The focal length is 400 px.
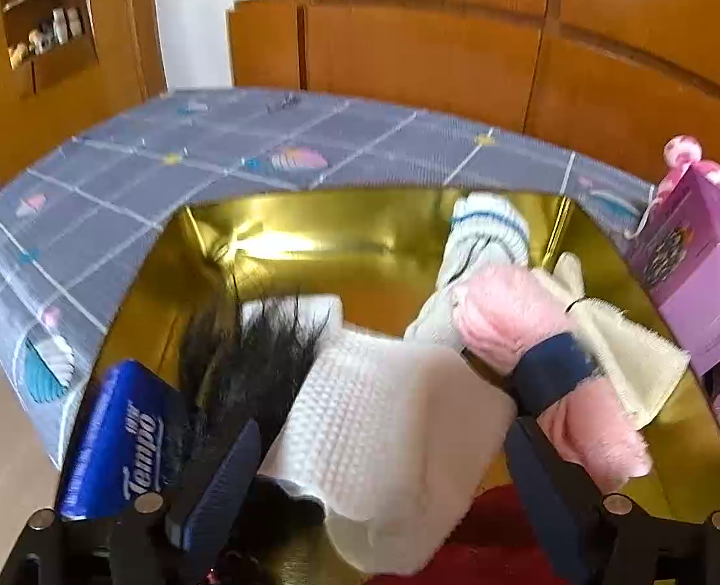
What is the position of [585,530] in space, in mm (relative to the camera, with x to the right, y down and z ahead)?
(43, 46, 59)

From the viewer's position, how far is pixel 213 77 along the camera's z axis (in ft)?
4.721

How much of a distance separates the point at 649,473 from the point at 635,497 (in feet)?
0.057

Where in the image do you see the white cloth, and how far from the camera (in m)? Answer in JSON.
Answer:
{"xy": [386, 432], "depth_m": 0.135}

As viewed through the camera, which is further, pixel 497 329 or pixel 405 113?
pixel 405 113

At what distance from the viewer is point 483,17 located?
41.9 centimetres

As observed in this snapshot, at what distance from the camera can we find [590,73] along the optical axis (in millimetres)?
387

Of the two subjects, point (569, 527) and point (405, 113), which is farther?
point (405, 113)

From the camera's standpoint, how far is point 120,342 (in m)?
0.177

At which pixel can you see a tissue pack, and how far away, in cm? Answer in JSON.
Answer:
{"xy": [124, 439], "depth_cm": 12.9}

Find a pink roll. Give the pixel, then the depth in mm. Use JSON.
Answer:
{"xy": [543, 354], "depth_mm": 157}

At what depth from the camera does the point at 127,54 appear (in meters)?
1.335

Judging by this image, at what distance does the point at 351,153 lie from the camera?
0.411 metres

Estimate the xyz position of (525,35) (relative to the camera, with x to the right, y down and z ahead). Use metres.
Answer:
(0.204, -0.331, 0.404)

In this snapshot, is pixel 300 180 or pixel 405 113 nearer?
pixel 300 180

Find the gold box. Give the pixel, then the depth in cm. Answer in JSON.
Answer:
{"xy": [320, 229], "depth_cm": 26.4}

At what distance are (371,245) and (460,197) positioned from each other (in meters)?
0.068

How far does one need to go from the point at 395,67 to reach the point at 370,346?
1.697ft

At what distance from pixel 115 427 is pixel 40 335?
0.601 ft

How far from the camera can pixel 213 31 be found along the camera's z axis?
1281 millimetres

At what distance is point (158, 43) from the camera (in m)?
1.427
